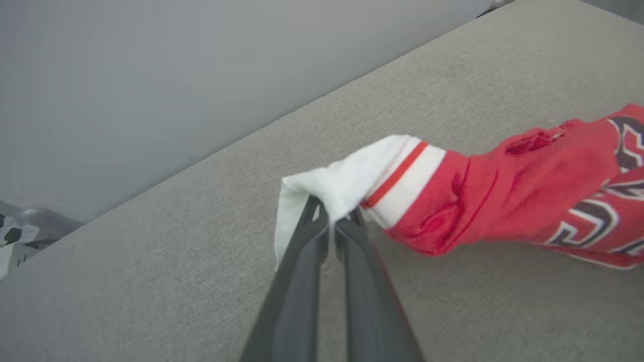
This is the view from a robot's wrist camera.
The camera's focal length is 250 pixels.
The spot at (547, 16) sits 37.5cm from the camera.
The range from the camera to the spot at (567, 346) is 15.3cm.
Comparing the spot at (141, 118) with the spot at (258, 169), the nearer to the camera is the spot at (258, 169).
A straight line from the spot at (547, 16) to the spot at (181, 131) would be 64.7cm long.
